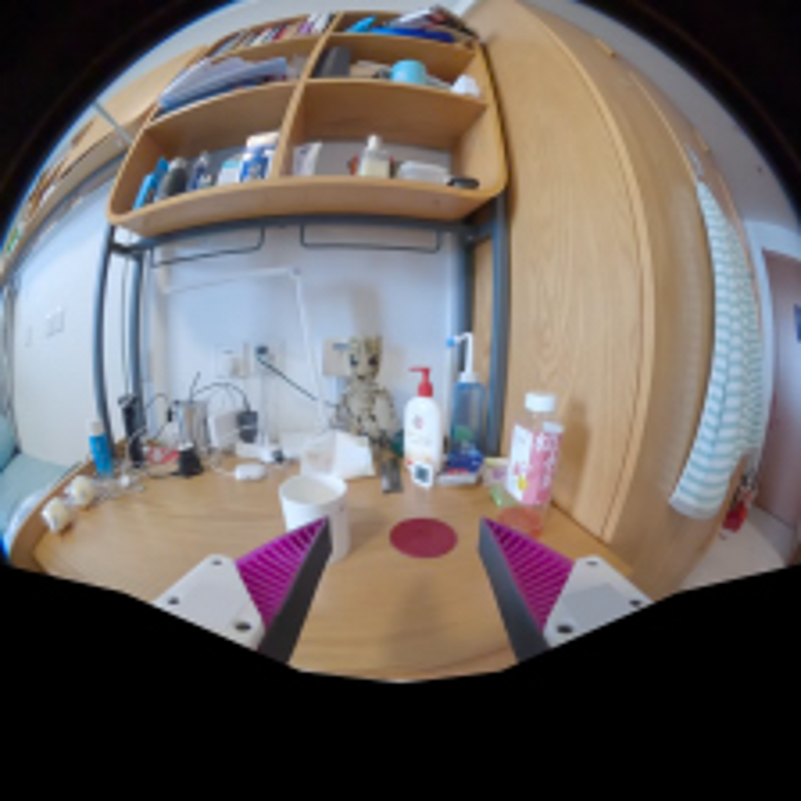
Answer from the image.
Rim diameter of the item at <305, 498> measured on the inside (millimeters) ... 70
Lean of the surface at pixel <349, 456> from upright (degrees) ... 21
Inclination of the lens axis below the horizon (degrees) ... 12
